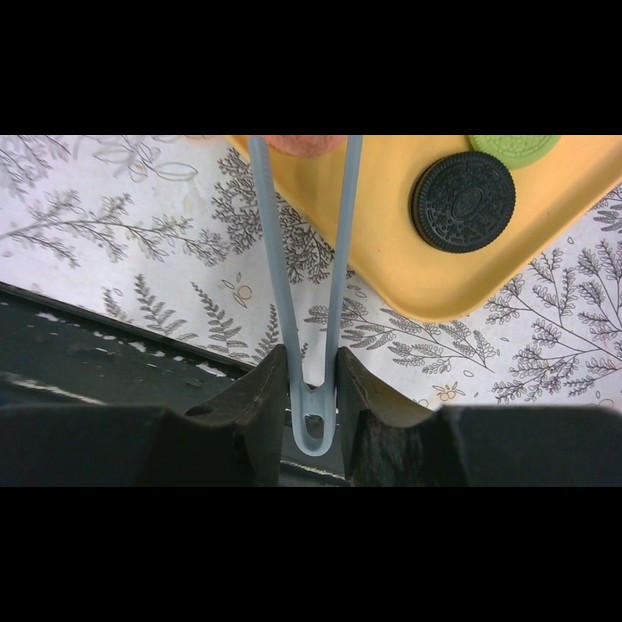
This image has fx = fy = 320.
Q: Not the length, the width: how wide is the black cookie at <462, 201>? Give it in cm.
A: 4.8 centimeters
